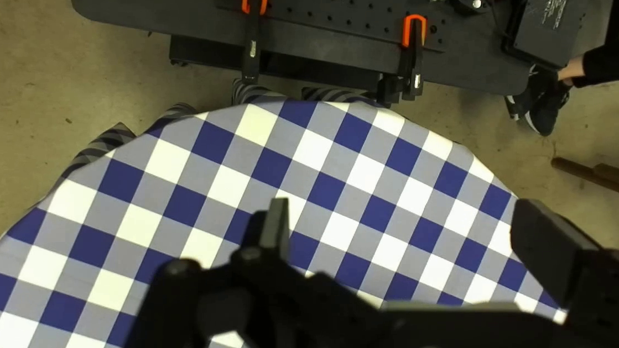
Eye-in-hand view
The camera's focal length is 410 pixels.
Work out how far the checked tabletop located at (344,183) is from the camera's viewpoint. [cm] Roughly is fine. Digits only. 56
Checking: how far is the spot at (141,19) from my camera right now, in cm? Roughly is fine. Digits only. 48
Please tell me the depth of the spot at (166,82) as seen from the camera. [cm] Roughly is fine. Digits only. 120
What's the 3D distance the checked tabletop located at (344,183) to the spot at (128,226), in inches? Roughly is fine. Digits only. 11
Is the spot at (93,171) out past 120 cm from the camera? No.
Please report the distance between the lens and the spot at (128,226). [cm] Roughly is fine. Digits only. 52
